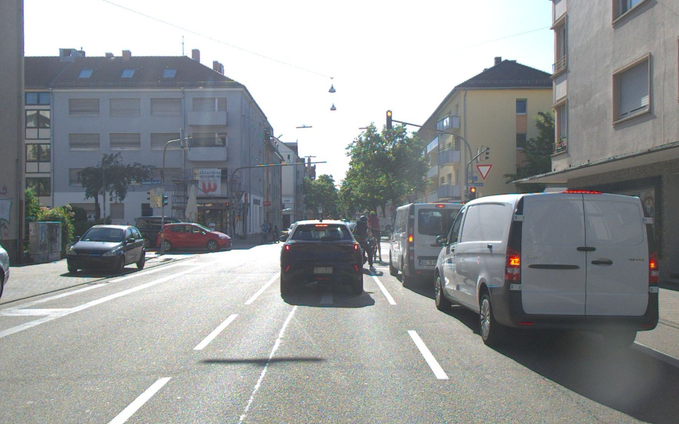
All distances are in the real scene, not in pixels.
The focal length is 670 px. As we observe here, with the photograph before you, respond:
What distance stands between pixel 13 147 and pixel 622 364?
21.4 metres

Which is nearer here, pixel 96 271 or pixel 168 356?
pixel 168 356

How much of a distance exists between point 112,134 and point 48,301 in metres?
45.8

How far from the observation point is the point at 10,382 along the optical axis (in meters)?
6.59

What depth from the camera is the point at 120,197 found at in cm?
5623

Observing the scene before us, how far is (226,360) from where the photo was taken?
7.39m

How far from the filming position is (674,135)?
52.7 ft

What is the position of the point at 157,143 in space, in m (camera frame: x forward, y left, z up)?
(56.49, 15.40, 5.54)

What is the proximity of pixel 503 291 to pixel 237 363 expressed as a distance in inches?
127

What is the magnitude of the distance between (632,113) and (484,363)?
13.8 meters

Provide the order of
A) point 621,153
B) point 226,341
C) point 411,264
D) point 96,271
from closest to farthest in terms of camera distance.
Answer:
point 226,341, point 411,264, point 621,153, point 96,271

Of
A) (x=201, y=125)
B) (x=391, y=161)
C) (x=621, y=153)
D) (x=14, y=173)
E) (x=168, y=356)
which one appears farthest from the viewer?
(x=391, y=161)

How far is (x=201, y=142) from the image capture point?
185 ft

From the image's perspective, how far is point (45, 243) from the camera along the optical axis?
80.8 feet

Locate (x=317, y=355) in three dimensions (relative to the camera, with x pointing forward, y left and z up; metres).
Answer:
(7.62, 0.25, -1.56)

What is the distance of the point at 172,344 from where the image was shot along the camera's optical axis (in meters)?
8.46

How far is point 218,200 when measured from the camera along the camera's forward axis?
56.2 metres

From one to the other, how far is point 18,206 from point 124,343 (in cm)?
1700

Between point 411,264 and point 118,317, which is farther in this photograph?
point 411,264

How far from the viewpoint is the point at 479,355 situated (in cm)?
777

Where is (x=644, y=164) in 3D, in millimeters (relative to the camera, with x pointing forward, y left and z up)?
(17642, -7999, 1192)

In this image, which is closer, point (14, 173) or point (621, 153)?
point (621, 153)

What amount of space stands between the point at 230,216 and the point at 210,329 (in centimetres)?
4460
